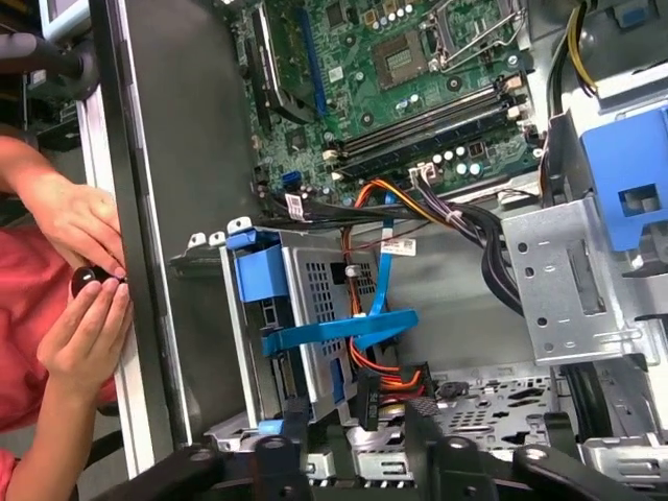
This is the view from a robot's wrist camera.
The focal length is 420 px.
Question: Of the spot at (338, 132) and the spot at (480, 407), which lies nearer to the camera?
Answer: spot at (480, 407)

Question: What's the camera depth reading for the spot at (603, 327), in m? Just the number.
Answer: 0.154

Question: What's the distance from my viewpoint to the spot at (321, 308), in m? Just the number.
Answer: 0.260

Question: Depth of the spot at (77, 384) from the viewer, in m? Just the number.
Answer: 0.514

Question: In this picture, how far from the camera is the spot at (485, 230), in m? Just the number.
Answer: 0.249

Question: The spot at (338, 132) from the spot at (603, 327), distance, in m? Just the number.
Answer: 0.274

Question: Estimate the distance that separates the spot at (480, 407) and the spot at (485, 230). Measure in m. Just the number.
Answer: 0.112

